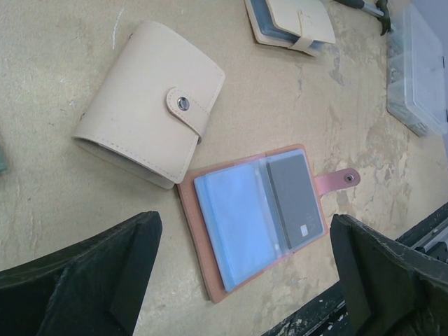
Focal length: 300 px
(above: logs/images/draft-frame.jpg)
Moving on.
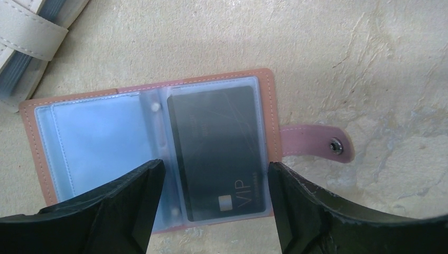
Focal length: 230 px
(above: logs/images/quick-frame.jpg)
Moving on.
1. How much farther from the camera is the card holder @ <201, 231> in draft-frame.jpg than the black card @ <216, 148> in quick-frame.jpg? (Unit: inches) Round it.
3
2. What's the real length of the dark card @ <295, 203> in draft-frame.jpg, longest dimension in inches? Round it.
4
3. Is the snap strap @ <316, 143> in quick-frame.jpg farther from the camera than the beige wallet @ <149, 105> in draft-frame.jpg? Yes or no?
no
